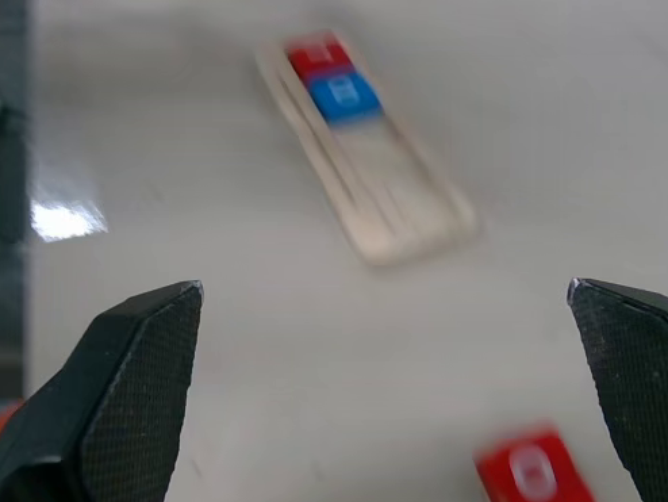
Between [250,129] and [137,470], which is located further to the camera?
[250,129]

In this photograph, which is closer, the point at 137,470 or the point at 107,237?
the point at 137,470

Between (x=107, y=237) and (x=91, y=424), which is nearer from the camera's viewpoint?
(x=91, y=424)

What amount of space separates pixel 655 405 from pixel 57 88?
1.060 ft

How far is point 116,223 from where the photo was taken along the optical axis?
241 mm

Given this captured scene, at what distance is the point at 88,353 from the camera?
68 millimetres

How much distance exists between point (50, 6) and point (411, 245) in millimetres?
296

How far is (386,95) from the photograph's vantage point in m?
0.295

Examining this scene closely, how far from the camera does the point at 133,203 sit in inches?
9.80

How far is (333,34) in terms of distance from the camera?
328 millimetres

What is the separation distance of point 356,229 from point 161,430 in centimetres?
17.1

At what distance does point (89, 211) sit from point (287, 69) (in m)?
0.136

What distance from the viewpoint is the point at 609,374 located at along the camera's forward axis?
0.291 ft

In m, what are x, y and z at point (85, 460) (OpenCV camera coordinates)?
(-0.026, 0.022, 0.056)

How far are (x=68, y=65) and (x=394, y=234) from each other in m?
0.223

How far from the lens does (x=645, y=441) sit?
7.8cm

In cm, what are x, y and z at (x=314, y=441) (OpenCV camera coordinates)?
(-0.7, 6.5, 18.3)

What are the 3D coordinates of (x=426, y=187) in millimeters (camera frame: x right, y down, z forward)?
(45, -31, 258)

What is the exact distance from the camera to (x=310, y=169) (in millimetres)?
262

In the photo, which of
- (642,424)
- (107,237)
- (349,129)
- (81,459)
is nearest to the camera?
(81,459)

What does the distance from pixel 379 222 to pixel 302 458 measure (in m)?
0.109

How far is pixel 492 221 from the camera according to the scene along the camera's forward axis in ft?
0.812

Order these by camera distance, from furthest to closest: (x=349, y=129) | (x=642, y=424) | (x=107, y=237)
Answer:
(x=349, y=129) → (x=107, y=237) → (x=642, y=424)
